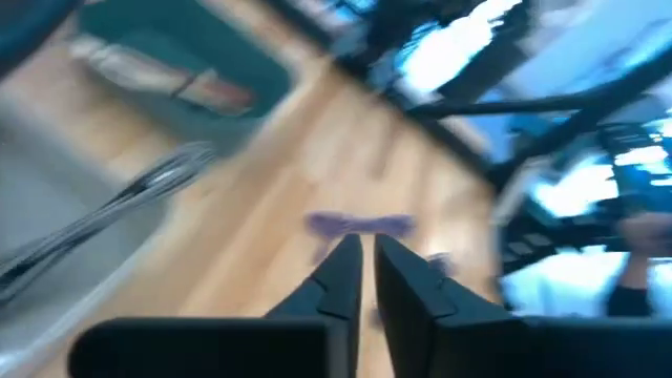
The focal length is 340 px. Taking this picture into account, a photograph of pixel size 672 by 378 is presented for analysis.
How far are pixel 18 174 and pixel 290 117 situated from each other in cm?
30.2

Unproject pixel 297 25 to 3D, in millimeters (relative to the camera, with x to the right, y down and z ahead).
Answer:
(-76, -313, 636)

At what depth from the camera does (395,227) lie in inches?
17.87

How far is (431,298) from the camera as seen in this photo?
65 mm

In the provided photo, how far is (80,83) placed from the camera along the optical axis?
0.334 m

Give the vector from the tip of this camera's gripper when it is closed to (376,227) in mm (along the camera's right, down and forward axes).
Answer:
(39, 26, 331)

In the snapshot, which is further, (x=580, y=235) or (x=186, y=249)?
(x=580, y=235)

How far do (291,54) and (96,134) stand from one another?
356mm

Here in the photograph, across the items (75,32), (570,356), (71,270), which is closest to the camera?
(570,356)

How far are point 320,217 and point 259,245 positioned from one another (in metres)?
0.089

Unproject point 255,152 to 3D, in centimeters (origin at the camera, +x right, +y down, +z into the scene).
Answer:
(-9.9, -4.8, 41.0)

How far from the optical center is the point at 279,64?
1.308ft

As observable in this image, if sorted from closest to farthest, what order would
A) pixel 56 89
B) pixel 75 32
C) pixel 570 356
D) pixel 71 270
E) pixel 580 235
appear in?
pixel 570 356 < pixel 71 270 < pixel 75 32 < pixel 56 89 < pixel 580 235

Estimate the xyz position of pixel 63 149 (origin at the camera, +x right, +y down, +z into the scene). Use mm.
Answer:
(-237, -37, 290)

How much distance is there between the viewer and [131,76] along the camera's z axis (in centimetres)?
30.6

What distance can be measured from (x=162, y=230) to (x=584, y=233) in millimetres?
801

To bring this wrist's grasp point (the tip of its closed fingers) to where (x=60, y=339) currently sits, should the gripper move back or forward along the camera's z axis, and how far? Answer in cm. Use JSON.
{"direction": "forward", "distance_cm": 11.2}

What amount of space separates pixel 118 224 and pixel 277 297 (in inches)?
5.94

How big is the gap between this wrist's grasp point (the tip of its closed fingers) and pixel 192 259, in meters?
0.237

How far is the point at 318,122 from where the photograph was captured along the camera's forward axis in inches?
20.30

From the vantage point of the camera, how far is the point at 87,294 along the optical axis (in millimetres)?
242

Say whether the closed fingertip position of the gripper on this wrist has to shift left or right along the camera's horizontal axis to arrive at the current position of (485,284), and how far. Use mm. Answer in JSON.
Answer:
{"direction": "right", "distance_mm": 214}

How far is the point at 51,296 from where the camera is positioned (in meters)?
0.230

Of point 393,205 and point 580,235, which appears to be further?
point 580,235

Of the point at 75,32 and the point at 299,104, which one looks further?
the point at 299,104

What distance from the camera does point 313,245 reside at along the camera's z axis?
14.89 inches

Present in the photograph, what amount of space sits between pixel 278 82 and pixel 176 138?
137 millimetres
